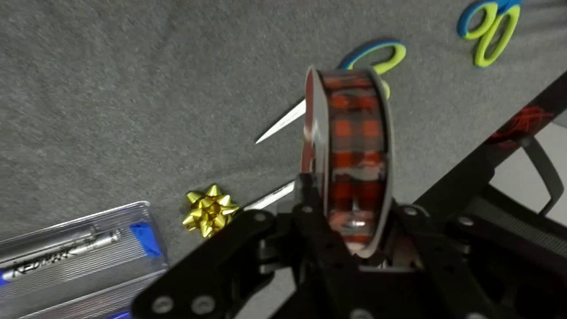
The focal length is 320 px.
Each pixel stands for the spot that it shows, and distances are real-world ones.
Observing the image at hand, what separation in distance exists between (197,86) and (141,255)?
0.234m

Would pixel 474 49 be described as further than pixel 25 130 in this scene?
Yes

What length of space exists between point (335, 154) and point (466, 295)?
7.2 cm

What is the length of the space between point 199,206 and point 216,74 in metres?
0.164

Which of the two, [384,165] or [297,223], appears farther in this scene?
[384,165]

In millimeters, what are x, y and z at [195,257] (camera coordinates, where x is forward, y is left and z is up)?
(97, 26, -29)

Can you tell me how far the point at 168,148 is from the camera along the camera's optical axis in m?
0.364

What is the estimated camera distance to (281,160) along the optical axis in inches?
16.78

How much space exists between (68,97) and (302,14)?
0.790 feet

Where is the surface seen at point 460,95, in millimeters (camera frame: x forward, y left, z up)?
(474, -257, 96)

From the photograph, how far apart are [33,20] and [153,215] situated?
0.230 m

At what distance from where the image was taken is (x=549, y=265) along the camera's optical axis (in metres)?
0.097

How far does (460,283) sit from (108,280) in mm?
451

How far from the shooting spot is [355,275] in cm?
8.3

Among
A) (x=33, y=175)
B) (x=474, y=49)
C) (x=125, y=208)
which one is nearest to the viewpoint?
(x=33, y=175)

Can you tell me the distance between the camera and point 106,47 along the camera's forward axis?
0.294 metres

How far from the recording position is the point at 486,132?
54.0 centimetres

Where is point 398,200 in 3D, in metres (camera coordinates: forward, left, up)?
(0.556, -0.198, -0.068)

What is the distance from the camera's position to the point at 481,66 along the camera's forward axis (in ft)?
1.457

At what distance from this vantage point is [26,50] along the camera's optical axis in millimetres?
275

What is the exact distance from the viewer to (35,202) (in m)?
0.342

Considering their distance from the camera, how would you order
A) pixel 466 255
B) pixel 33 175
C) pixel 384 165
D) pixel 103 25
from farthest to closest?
pixel 33 175 → pixel 103 25 → pixel 384 165 → pixel 466 255

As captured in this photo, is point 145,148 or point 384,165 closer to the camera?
point 384,165
